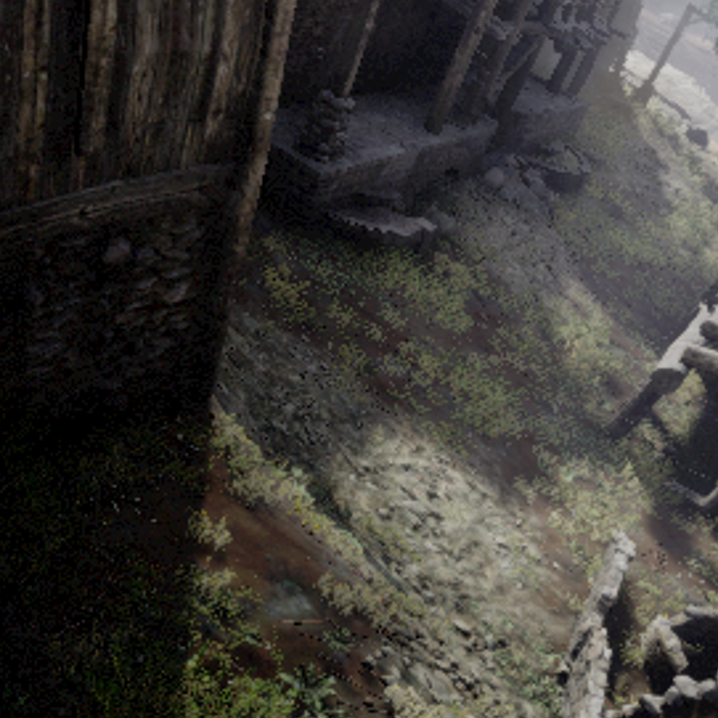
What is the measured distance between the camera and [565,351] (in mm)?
19280

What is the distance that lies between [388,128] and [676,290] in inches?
432

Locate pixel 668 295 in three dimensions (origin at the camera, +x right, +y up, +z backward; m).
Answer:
(8.87, 1.77, -24.85)

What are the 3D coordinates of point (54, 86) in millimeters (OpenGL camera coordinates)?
(-2134, 1890, -5937)

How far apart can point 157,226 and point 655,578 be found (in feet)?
34.3

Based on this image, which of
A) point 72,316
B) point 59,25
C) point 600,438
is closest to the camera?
point 59,25

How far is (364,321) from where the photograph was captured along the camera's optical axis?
15.7 metres

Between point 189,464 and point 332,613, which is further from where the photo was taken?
point 189,464

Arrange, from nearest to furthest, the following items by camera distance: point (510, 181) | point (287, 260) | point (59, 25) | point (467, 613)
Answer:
point (59, 25)
point (467, 613)
point (287, 260)
point (510, 181)

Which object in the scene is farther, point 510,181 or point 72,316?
point 510,181

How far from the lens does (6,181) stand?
6020 mm

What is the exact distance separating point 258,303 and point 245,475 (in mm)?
6075

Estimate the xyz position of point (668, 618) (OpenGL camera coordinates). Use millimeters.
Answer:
(4872, -4125, -13384)

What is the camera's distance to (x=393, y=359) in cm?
1536

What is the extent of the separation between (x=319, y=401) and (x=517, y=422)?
4307 mm

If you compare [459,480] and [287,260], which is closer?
[459,480]

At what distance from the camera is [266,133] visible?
8.08 metres

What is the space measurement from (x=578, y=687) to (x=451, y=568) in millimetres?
2380

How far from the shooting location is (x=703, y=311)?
2035 cm

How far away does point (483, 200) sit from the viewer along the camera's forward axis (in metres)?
22.9

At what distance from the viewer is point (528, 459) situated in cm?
1523

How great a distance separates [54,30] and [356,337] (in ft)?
32.5

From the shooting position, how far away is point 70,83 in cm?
604
